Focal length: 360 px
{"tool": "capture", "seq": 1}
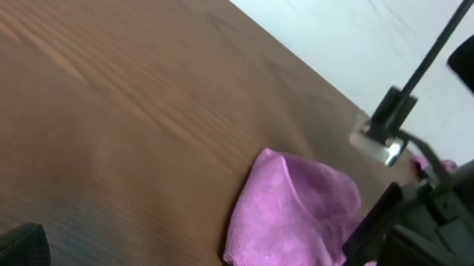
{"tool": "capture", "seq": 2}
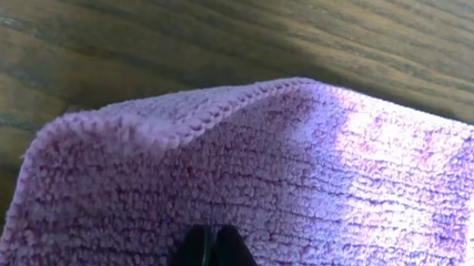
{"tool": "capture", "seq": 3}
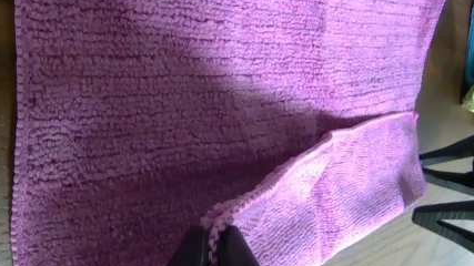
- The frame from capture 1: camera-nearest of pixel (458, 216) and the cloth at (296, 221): Pixel (458, 216).
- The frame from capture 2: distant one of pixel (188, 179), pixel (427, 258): Pixel (427, 258).
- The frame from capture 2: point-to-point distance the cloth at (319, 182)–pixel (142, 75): 6 centimetres.
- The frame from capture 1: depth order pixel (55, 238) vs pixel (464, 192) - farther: Pixel (464, 192).
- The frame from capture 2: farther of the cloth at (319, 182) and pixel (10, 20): The cloth at (319, 182).
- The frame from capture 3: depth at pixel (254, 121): 18 centimetres.
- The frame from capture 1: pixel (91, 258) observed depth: 22 centimetres.
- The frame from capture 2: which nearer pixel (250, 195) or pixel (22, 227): Pixel (22, 227).
